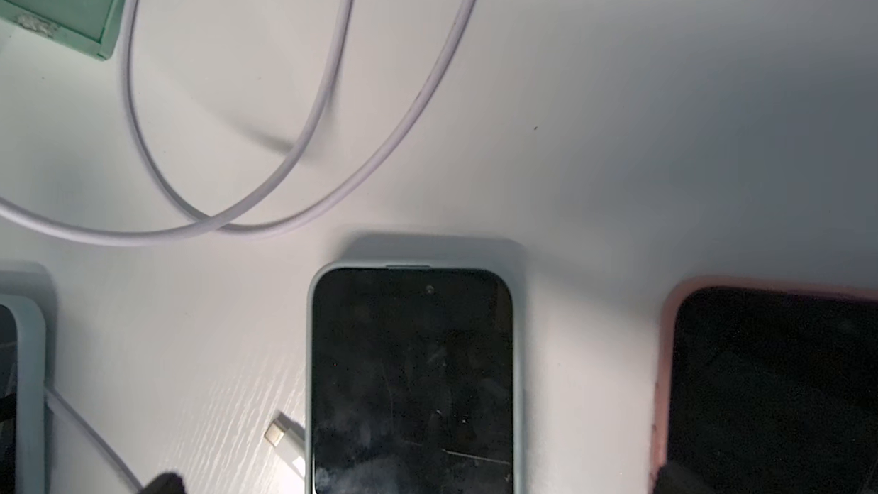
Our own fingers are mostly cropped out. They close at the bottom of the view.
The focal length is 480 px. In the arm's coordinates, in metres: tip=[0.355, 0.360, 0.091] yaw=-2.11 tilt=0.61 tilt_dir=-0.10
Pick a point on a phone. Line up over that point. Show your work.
Phone: pixel (412, 419)
Going straight down, the gripper lands at: (467, 394)
Gap right in the image ≈ -0.018 m
Gap up in the image ≈ -0.009 m
Image right, in the arm's axes = (cos(yaw), sin(yaw)) = (cos(-2.11), sin(-2.11)) = (-0.513, -0.858)
Image up, in the arm's axes = (-sin(yaw), cos(yaw)) = (0.858, -0.513)
Move = gap right × image right + gap up × image up = -0.018 × (-0.513, -0.858) + (-0.009) × (0.858, -0.513) = (0.002, 0.020) m
Target = tip + move = (0.355, 0.360) + (0.002, 0.020) = (0.357, 0.380) m
Length of the move = √(0.002² + 0.020²) = 0.02010 m
Lined up already (within 0.02 m)? 0.02010 ≥ 0.02, so no
